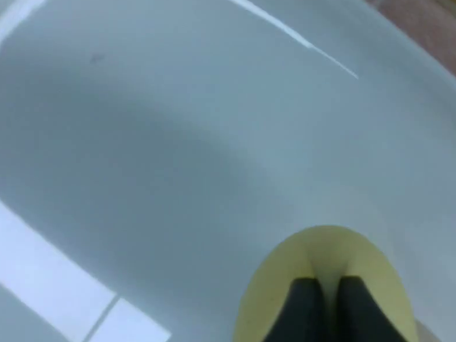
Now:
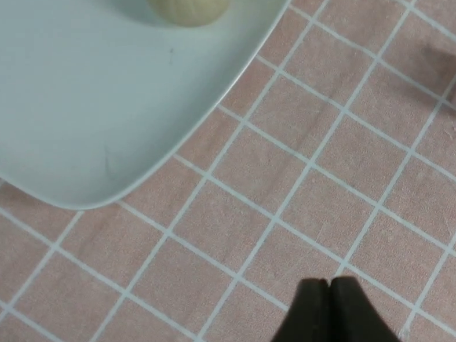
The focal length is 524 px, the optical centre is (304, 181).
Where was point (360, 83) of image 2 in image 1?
out of view
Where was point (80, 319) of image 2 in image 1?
out of view
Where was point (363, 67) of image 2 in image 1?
out of view
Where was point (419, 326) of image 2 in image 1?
out of view
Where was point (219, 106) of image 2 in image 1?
out of view
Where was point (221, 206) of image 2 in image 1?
out of view
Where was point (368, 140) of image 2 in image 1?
out of view
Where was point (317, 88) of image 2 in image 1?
out of view
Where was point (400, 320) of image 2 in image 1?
out of view
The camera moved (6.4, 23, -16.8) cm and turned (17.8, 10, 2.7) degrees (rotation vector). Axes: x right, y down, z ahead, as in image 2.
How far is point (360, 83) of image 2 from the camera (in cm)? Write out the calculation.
Match in image 1: out of view, so can't triangulate
Estimated depth ≈ 33.4 cm
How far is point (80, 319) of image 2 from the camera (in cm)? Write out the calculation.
Match in image 1: out of view, so can't triangulate
Estimated depth ≈ 29.9 cm
